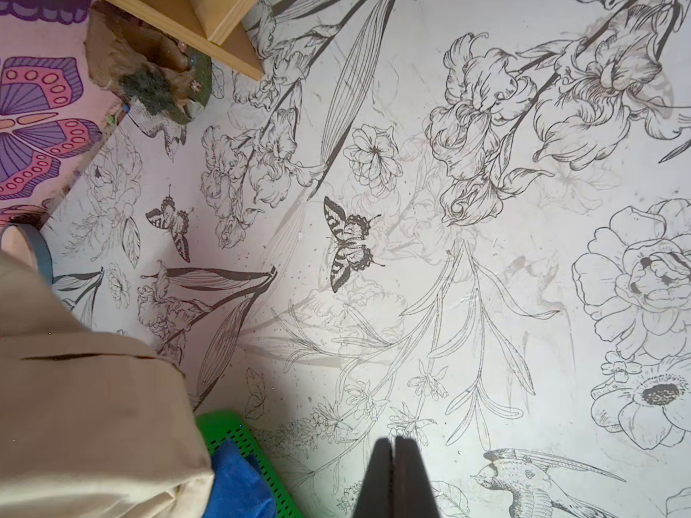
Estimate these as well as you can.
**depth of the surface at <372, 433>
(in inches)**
~14.6 inches

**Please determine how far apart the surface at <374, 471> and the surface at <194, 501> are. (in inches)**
~11.4 inches

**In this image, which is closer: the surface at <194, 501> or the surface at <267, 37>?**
The surface at <194, 501>

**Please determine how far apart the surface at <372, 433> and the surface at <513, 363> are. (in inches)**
~6.6 inches

